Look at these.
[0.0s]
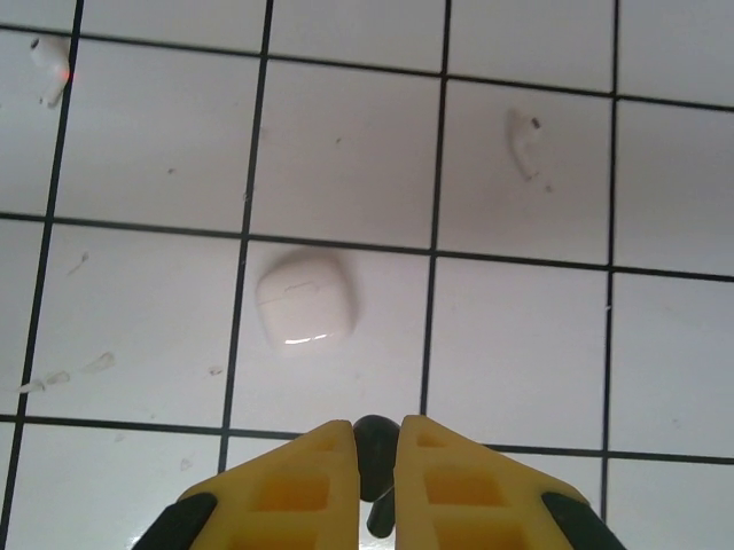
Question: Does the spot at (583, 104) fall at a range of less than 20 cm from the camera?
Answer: no

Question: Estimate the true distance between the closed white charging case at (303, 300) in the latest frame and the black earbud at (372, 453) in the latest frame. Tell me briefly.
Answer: ~13.7 cm

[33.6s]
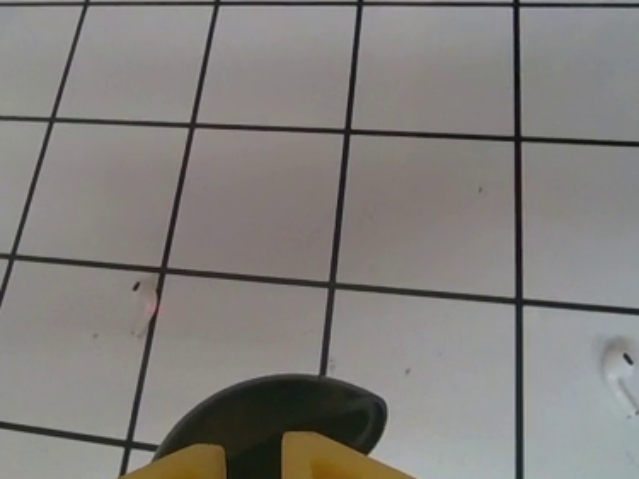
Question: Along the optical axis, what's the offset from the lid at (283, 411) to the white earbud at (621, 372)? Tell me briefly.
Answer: Roughly 24.2 cm farther from the camera.

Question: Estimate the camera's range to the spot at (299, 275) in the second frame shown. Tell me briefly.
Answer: Somewhere near 38.7 cm.

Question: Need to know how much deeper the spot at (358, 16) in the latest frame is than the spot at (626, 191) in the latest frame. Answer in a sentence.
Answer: My estimate is 6.0 cm.

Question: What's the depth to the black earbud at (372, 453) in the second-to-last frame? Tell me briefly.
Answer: About 8.9 cm from the camera.

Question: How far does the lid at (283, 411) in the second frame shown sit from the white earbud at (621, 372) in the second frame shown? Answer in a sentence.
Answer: It comes to 29.1 cm.

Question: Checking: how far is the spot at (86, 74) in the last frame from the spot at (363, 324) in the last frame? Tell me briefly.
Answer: About 25.8 cm, straight-line.

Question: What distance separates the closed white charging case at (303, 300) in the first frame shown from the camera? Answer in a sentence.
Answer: It's 22.1 cm away.

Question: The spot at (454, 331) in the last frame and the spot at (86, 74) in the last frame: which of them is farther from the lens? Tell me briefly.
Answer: Looks like the spot at (86, 74) in the last frame.

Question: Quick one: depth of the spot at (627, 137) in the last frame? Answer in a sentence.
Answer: The spot at (627, 137) in the last frame sits about 40.7 cm away.

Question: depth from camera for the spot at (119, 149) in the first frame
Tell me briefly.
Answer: 23.6 cm.

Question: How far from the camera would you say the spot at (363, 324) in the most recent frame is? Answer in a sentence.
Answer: I'd say 37.4 cm.

